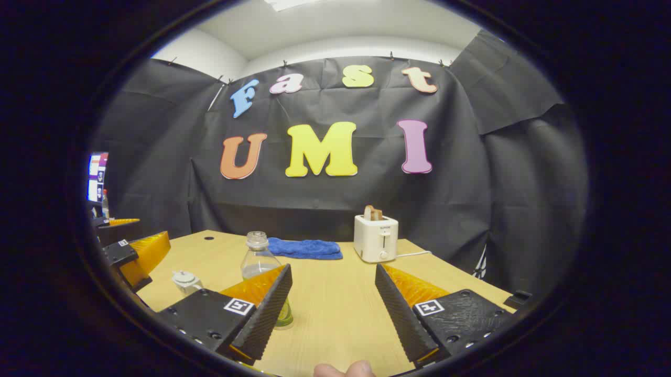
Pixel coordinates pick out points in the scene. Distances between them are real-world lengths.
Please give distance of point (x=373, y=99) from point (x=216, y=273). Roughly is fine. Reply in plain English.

Around 1131 mm.

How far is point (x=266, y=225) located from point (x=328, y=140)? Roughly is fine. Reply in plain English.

About 596 mm apart.

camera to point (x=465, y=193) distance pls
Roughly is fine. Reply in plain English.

I'd say 682 mm.

